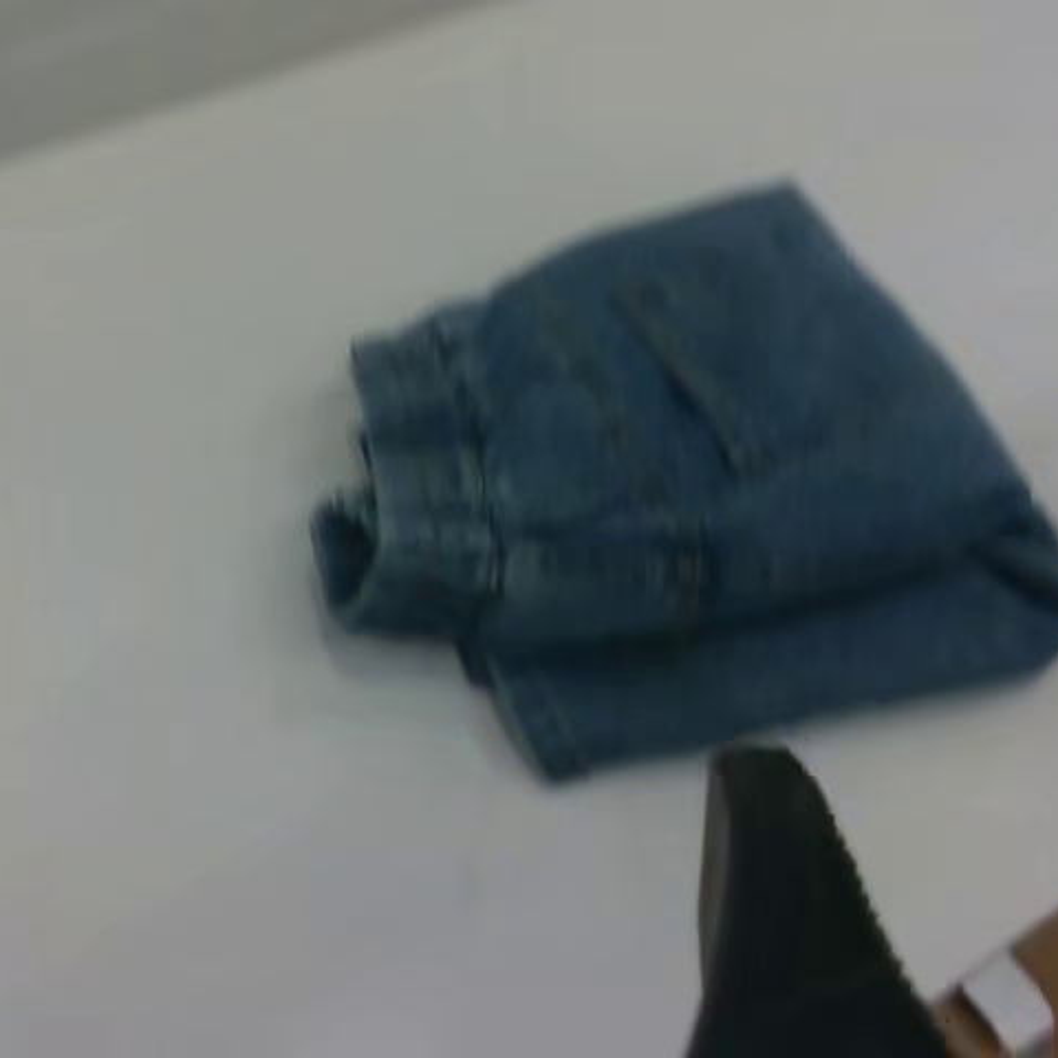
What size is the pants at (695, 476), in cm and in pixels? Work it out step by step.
Actual span ~ 27.0 cm
Endpoints: (315, 561), (982, 413)
Span in the image = sqrt((982 - 315)**2 + (561 - 413)**2) = 683 px
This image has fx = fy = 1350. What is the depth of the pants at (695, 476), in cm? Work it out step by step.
Distance from the camera = focal length * actual span / span in the image = 1350 * 27.0 / 683 = 53.4 cm
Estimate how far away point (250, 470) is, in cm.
57.0
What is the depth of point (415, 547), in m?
0.489
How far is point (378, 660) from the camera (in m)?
0.512
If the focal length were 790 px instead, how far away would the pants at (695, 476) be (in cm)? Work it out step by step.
Distance from the camera = focal length * actual span / span in the image = 790 * 27.0 / 683 = 31.2 cm
